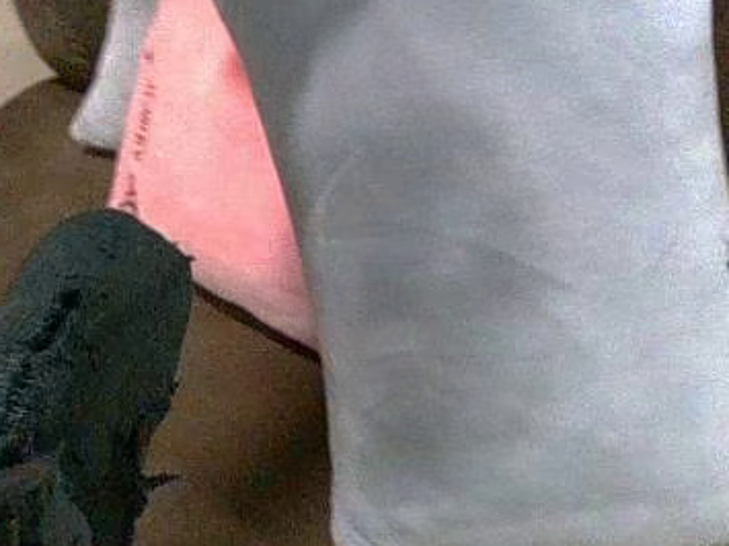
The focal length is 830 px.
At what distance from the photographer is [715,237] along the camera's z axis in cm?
42.2

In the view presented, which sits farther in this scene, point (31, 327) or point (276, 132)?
point (276, 132)

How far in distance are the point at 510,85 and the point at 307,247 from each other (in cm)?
15.8

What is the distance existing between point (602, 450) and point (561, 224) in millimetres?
117

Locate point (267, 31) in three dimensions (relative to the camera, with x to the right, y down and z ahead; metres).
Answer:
(-0.056, -0.140, 0.474)

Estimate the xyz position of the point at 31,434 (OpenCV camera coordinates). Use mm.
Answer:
(-26, 12, 67)

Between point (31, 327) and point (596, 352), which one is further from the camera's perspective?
point (596, 352)

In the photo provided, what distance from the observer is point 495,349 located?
1.459 feet

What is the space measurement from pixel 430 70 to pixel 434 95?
0.52 inches

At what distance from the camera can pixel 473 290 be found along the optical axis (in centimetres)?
44.5

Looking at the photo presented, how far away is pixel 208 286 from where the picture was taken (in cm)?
60.7

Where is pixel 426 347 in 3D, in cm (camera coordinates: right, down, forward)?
(3.4, 4.0, 46.5)

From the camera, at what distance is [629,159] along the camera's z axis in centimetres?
41.9

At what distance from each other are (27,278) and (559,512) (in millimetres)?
410

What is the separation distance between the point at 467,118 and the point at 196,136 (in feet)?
0.768

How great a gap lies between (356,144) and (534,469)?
0.198m

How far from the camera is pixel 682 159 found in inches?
16.56

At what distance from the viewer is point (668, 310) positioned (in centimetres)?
41.9

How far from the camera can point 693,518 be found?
1.391 feet

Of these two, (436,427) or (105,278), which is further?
(436,427)

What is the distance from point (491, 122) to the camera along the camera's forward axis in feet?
1.397
